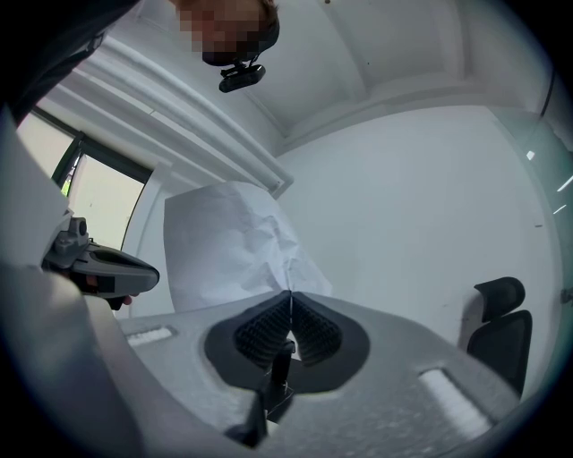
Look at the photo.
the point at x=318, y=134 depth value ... 1.544 m
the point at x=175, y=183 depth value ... 0.907 m
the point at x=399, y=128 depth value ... 0.777 m
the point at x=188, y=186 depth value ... 0.999 m
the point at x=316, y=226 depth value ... 0.985 m
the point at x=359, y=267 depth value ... 0.716 m
